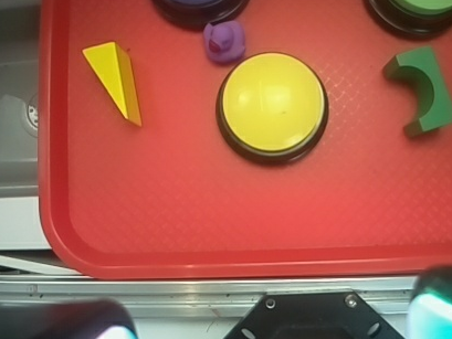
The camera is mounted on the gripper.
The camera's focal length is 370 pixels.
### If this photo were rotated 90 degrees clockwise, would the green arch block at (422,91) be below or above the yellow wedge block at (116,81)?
below

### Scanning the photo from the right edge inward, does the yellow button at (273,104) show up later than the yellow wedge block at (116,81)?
no

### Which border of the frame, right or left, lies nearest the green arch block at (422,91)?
right

